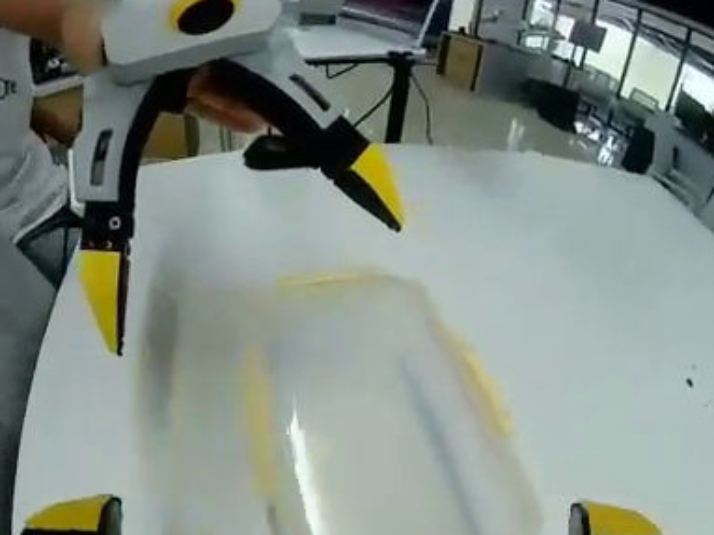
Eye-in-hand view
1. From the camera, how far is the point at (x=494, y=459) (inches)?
8.9 in
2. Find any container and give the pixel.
(x=381, y=444)
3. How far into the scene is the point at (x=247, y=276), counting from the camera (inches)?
13.1 in
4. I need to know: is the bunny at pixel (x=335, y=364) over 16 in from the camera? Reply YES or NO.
no bunny in this image
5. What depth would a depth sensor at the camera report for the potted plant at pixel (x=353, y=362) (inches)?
not in view
